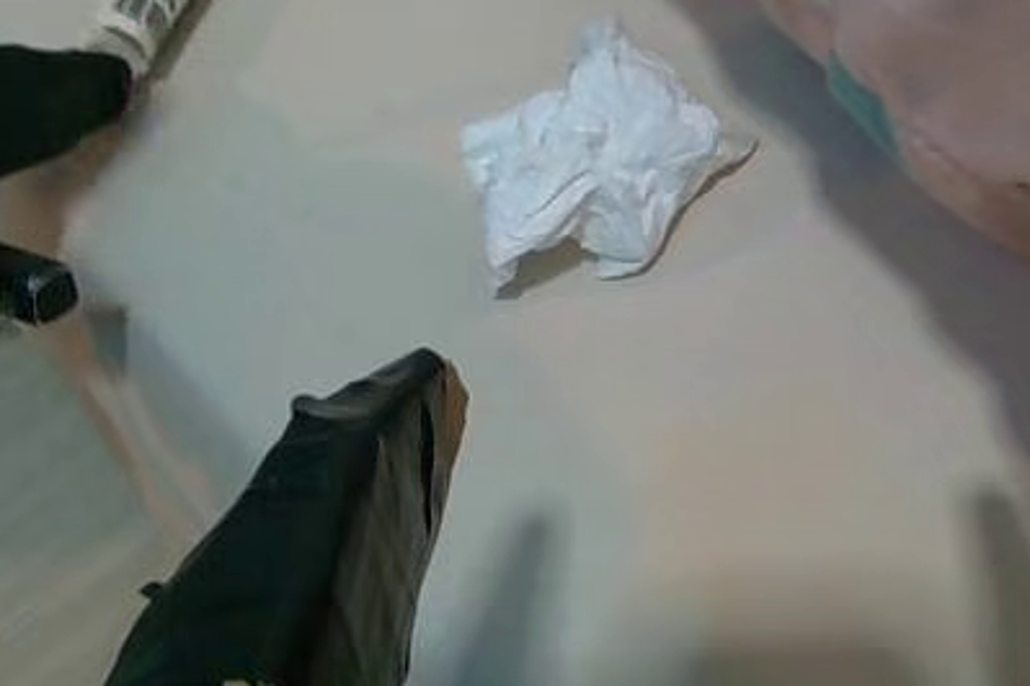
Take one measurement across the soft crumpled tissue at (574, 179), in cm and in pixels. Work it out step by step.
Physical span: about 5.6 cm
Endpoints: (489, 267), (674, 76)
Span in the image = sqrt((674 - 489)^2 + (267 - 76)^2) = 266 px
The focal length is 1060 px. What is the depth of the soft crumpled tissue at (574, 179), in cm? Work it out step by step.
Depth = focal length * physical span / span in the image = 1060 * 5.6 / 266 = 22.3 cm
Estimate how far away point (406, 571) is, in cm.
8.9
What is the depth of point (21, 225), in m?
0.266
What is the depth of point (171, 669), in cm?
6.3
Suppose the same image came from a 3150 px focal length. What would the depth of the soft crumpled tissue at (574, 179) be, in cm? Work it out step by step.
Depth = focal length * physical span / span in the image = 3150 * 5.6 / 266 = 66.3 cm
